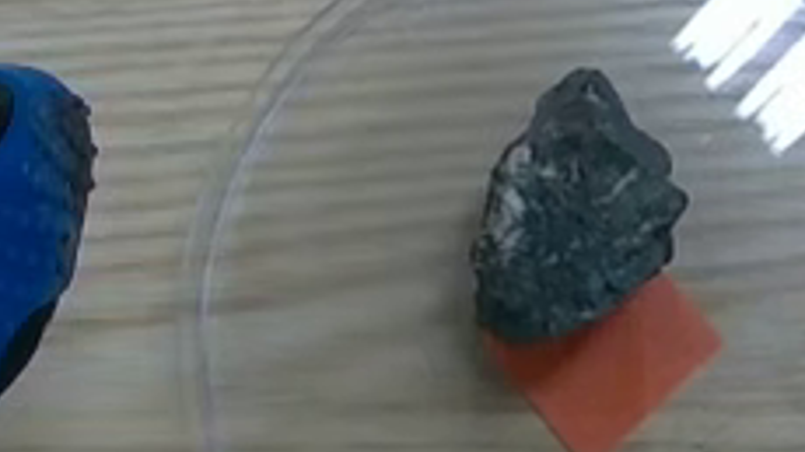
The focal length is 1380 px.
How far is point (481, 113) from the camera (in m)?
0.160
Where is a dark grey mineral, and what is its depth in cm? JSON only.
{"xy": [582, 211], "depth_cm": 14.0}
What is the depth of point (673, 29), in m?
0.162
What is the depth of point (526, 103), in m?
0.160
